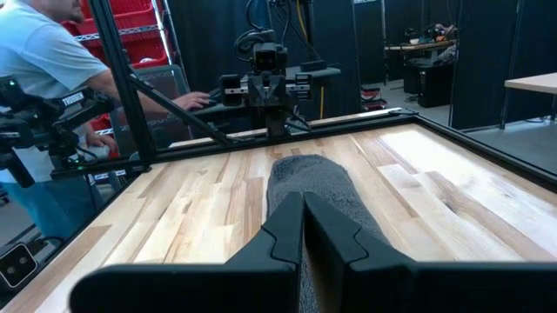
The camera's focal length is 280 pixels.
Seen from the camera, point 219,294 lies at a depth of 3.5 cm.
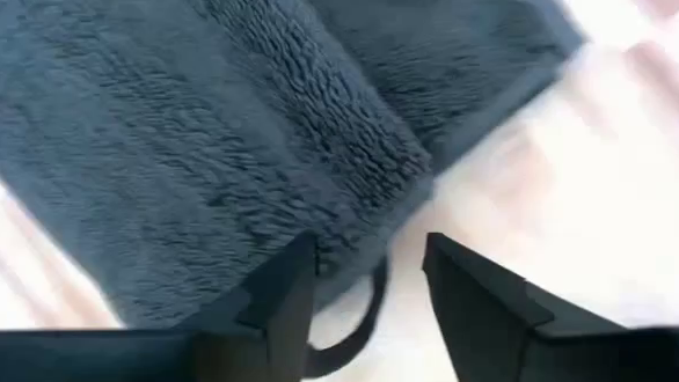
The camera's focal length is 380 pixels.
Seen from the camera, point 632,199 lies at a depth of 14.6 cm.
